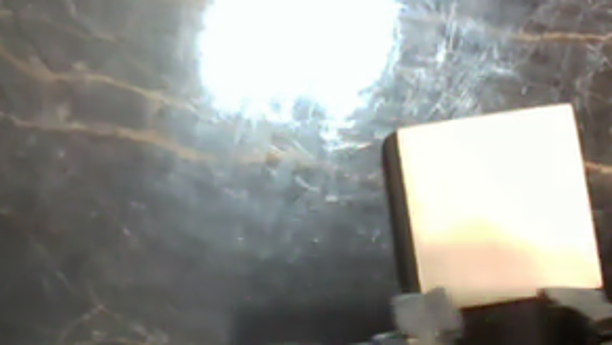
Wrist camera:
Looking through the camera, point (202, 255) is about 30.7 cm away.
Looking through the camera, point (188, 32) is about 30.6 cm away.
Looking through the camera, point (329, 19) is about 30.6 cm away.
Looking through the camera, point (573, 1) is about 30.5 cm away.
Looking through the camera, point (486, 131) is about 25.7 cm away.
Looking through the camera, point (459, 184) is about 25.7 cm away.
